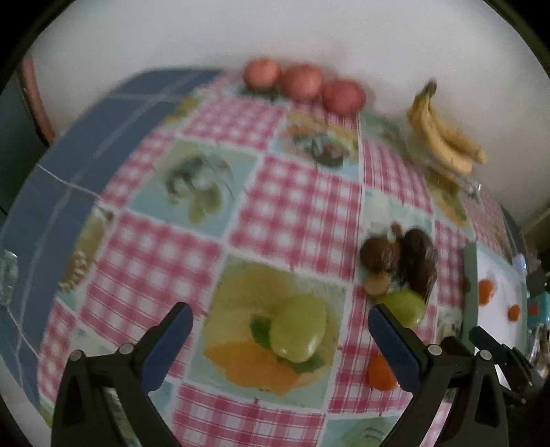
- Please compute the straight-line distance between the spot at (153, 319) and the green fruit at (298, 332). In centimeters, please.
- 11.8 cm
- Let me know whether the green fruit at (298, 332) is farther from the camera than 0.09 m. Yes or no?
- yes
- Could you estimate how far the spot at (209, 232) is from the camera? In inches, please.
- 7.3 in
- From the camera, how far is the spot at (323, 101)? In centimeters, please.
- 30.5 cm
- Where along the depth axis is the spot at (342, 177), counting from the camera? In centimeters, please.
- 23.7 cm
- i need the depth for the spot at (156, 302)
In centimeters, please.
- 15.1 cm
